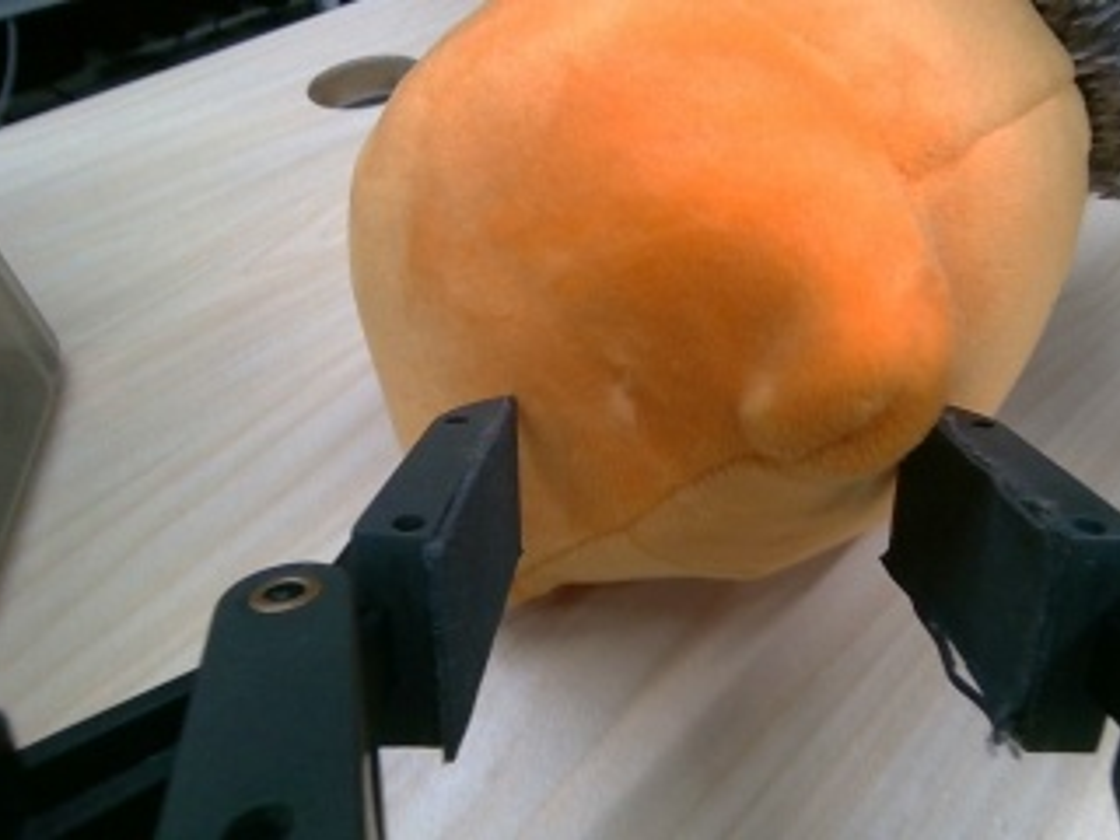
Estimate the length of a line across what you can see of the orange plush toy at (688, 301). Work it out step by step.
Actual size: about 10.6 cm
Endpoints: (358, 301), (1051, 301)
Size in the image = 1051 - 358 = 693 px
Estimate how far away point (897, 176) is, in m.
0.10
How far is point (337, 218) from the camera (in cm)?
25.0
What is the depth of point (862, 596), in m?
0.15
